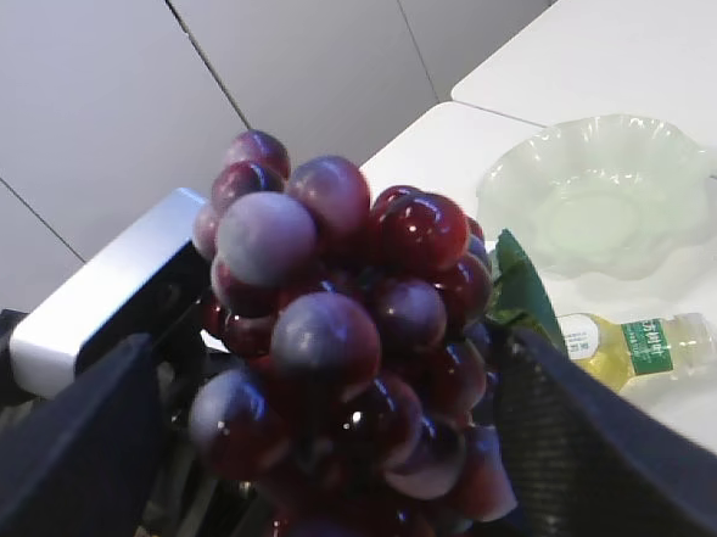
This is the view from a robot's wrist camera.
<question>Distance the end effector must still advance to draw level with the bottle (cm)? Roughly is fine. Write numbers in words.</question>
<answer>twenty-eight centimetres</answer>
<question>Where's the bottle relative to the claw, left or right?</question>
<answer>right</answer>
